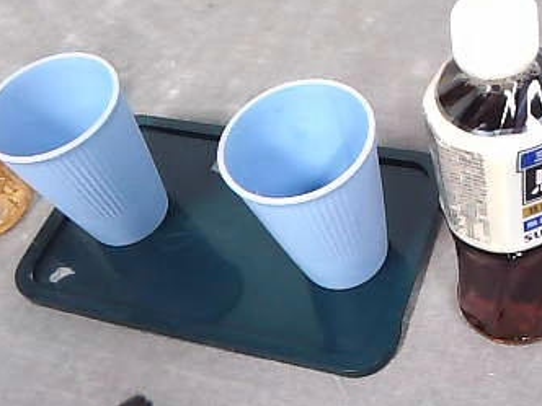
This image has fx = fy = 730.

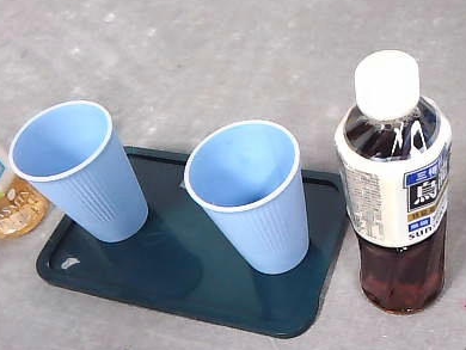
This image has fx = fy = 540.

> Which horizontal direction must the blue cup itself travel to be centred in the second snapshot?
Right.
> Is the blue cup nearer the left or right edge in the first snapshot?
Left.
